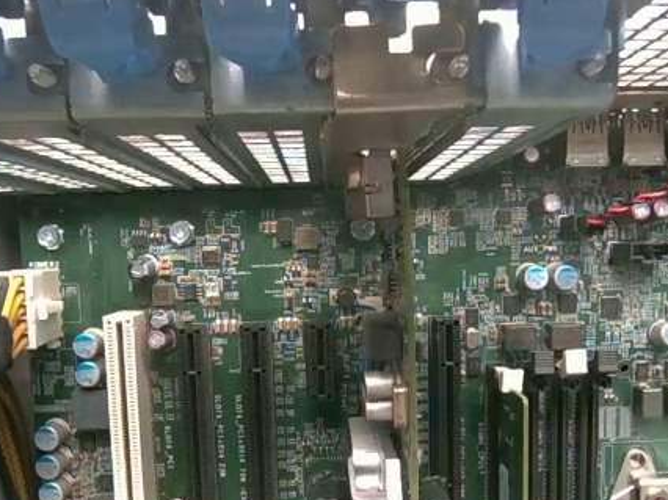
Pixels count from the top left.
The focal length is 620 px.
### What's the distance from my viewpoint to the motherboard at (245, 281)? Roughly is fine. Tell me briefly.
Its depth is about 20 cm.

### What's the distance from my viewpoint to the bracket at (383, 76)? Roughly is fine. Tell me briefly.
Its depth is about 9 cm.

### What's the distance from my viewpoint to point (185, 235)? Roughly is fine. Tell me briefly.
Its depth is about 20 cm.

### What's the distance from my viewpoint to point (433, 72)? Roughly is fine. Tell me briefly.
Its depth is about 9 cm.

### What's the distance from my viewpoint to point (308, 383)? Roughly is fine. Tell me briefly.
Its depth is about 20 cm.

